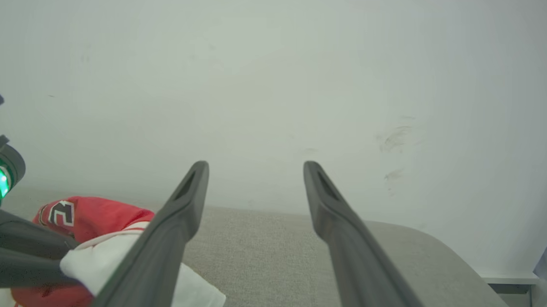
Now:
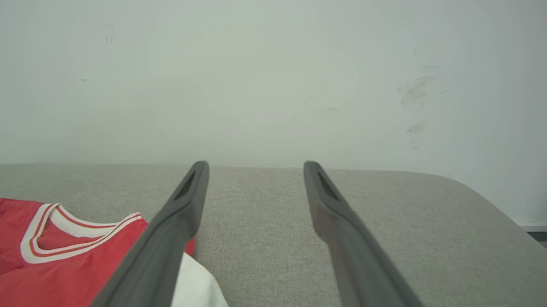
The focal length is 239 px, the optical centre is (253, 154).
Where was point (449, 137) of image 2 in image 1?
[424, 186]
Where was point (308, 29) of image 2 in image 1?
[291, 71]
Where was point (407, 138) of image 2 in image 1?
[384, 184]
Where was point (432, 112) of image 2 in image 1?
[408, 161]
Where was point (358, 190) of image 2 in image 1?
hidden
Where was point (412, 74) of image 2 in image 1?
[390, 123]
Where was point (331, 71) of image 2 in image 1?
[312, 113]
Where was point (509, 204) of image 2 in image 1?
[481, 255]
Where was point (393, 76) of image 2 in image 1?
[372, 124]
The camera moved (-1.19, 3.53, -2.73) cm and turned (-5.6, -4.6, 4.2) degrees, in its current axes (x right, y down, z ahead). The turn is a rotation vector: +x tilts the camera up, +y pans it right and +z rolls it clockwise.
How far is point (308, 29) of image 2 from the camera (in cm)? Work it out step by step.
Same point in image 1: (291, 71)
Lens distortion: small
Without the rotation = (291, 71) rotated by (5.6, 4.6, -4.2) degrees = (305, 39)
Disparity in y = 39 - 29 = 10 px
Pixels from centre = 39 - 154 = -115 px
Depth = (focal length * move down - pixels from centre * move ahead) / disparity = (239 * 3.53 - (-115) * (-2.73)) / 10 = (843.67 - 313.95) / 10 = 529.72 / 10 = 53.0 cm
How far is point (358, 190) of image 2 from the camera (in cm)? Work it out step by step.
Same point in image 1: hidden, so can't triangulate
Depth by eye ≈ 38.1 cm
